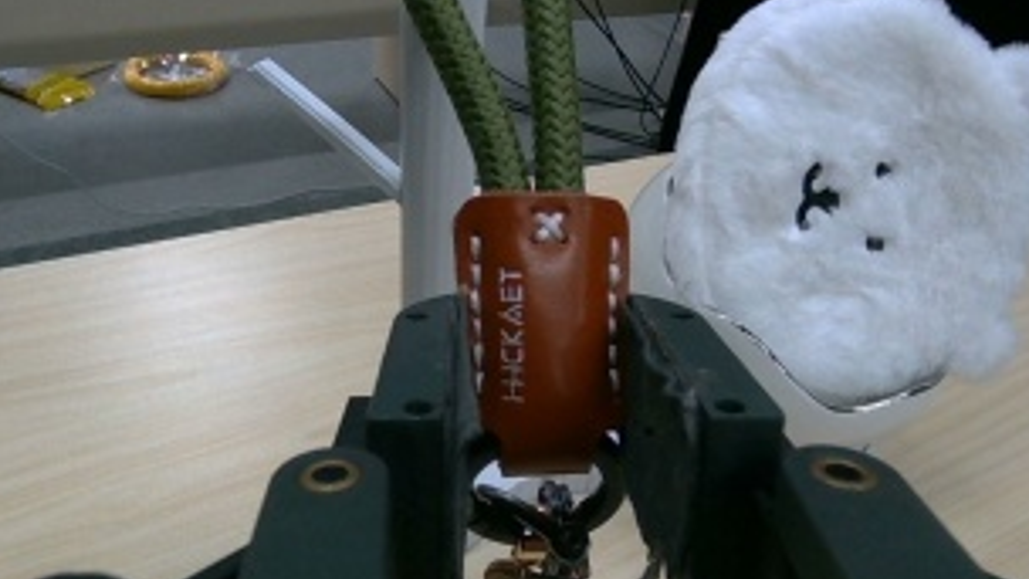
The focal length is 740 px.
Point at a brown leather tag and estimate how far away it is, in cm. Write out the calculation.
Location: (539, 242)
Endpoints: (541, 194), (541, 472)
Apparent span = 472 − 194 = 278 px
Actual span ≈ 3.4 cm
Depth = focal length × actual span / apparent span = 740 × 3.4 / 278 = 9.1 cm
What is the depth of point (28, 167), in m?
1.654
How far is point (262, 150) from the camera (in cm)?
181.5
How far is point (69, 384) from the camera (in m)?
0.317
